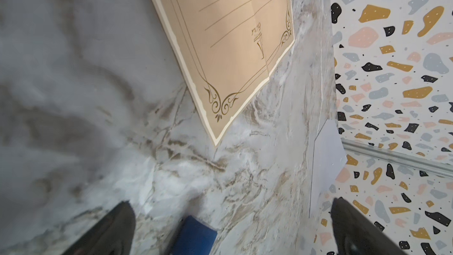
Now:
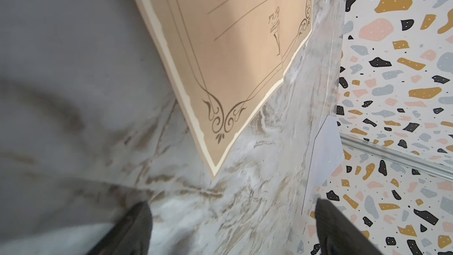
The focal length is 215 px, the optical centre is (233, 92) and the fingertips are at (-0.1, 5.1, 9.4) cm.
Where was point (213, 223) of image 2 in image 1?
[218, 193]
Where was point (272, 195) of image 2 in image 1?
[273, 186]
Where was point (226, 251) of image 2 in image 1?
[231, 224]
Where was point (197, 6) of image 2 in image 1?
[197, 25]
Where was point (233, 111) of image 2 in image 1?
[228, 99]
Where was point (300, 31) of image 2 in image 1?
[283, 41]
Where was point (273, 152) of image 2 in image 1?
[269, 144]
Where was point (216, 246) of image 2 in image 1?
[222, 216]
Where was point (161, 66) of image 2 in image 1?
[175, 60]
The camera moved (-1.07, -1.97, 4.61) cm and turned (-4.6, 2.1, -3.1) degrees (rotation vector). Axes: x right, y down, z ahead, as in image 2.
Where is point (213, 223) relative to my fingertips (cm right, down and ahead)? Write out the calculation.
Match in image 1: (218, 193)
Lens distortion: small
Corrected for the turn = (218, 193) rotated by (4.6, -2.1, 3.1) degrees = (206, 172)
Disparity in y = 172 - 223 = -51 px
Pixels from centre = 172 - 92 = 80 px
Depth = (focal length × move down - pixels from centre × move ahead) / disparity = (215 × (-1.97) - 80 × 4.61) / (-51) = (-423.55 - 368.8) / (-51) = -792.35 / (-51) = 15.5 cm
Right of the camera ≈ -1.4 cm
Down from the camera ≈ 8.8 cm
From the fingertips = (right, down, depth) - fingertips = (-1.4, 8.8, 15.5) - (-0.1, 5.1, 9.4) = (-1.3, 3.7, 6.1) cm
Would closing now pinch that exact spot? no
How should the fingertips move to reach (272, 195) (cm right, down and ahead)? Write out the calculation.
Match in image 1: (273, 186)
Lens distortion: small
Corrected for the turn = (273, 186) rotated by (4.6, -2.1, 3.1) degrees = (259, 167)
Disparity in y = 167 - 195 = -28 px
Pixels from centre = 167 - 92 = 75 px
Depth = (focal length × move down - pixels from centre × move ahead) / disparity = (215 × (-1.97) - 75 × 4.61) / (-28) = (-423.55 - 345.75) / (-28) = -769.3 / (-28) = 27.5 cm
Right of the camera ≈ 5.1 cm
Down from the camera ≈ 12.2 cm
From the fingertips = (right, down, depth) - fingertips = (5.1, 12.2, 27.5) - (-0.1, 5.1, 9.4) = (5.2, 7.1, 18.1) cm
Would closing now pinch that exact spot? no
